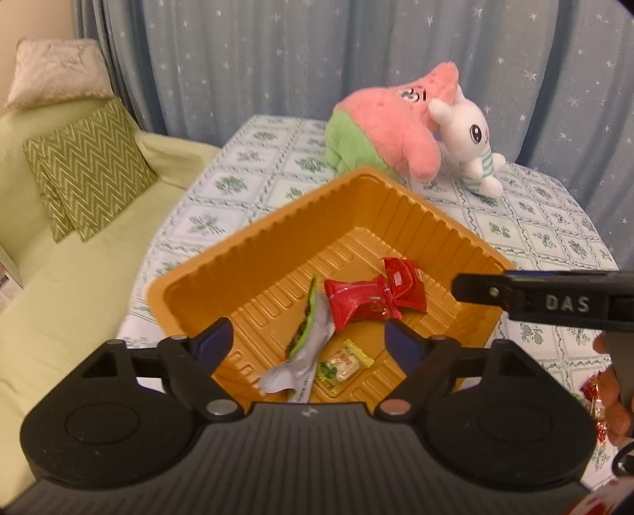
Between the surface at <138, 393> and the surface at <426, 26>, the nearer to the camera turns out to be the surface at <138, 393>.
Out of the surface at <218, 141> and the surface at <210, 204>, closest to the camera is the surface at <210, 204>.
The surface at <153, 216> is at a depth of 85 cm.
The estimated distance from the surface at <153, 216> to the surface at <138, 393> is 92 cm.
